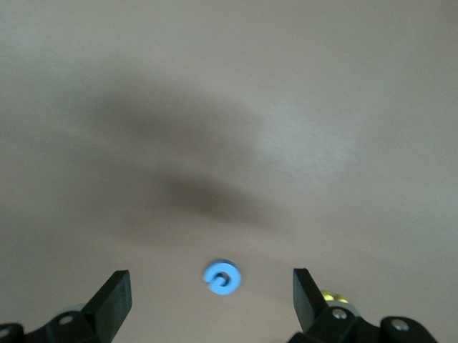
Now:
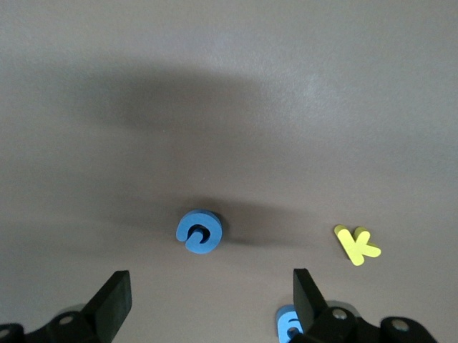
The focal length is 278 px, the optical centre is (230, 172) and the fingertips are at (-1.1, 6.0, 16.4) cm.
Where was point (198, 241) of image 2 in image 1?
[221, 285]
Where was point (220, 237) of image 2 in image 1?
[239, 283]
